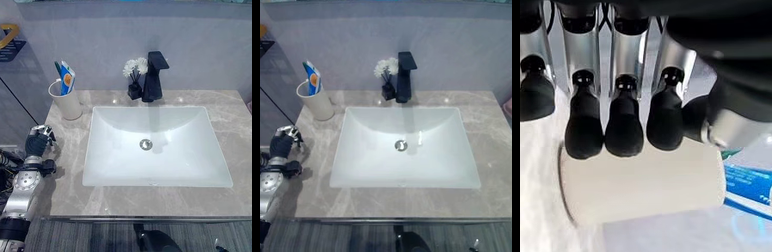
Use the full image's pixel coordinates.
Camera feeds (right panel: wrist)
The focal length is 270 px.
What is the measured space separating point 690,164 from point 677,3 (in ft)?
0.667

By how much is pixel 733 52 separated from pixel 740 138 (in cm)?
5.2

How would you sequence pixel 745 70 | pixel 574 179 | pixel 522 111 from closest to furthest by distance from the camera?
pixel 745 70 < pixel 522 111 < pixel 574 179

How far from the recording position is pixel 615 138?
0.405 feet

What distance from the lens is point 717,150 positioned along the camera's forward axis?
25.4cm

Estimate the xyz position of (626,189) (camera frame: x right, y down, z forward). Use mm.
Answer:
(-19, 59, 251)

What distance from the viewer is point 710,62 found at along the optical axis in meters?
0.076

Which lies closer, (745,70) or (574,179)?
(745,70)

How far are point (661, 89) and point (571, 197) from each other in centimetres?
16.7

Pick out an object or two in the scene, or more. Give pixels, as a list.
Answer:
- cup [641, 186]

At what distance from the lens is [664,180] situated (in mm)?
251

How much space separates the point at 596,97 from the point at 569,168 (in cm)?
13.8

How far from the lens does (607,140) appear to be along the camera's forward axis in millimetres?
126

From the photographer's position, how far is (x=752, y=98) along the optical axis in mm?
85

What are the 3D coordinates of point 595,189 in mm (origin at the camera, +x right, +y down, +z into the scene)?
(-48, 60, 251)

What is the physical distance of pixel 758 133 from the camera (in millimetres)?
105

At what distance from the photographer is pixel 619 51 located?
0.126 m

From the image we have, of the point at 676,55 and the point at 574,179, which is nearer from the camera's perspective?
the point at 676,55
